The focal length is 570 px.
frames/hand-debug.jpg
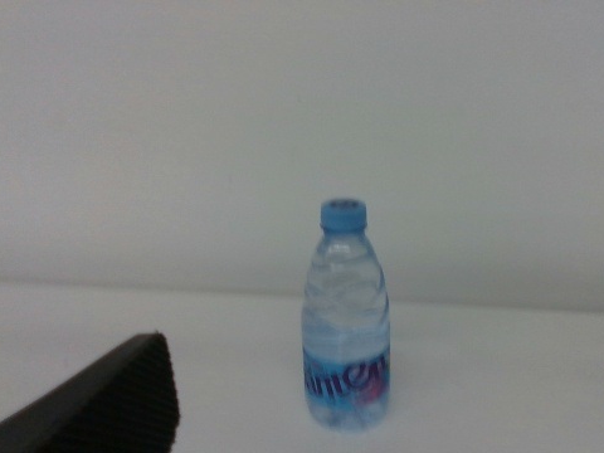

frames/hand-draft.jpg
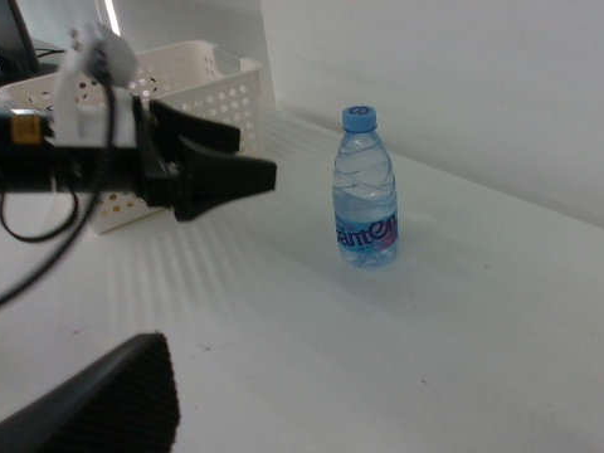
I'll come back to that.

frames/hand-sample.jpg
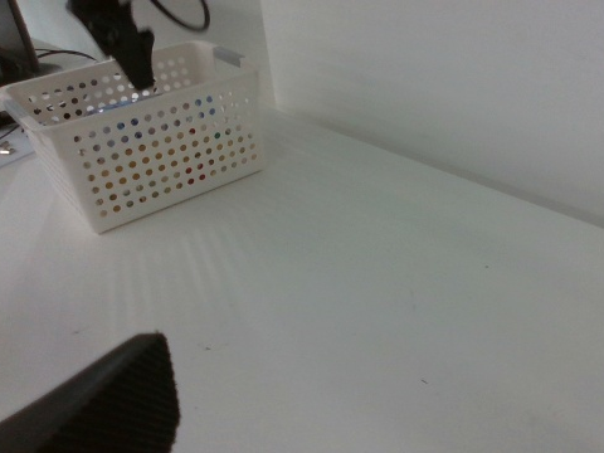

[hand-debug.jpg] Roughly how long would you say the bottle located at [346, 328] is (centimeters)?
16.6
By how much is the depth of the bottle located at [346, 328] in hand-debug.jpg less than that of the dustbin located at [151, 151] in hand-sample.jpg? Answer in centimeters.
28.8
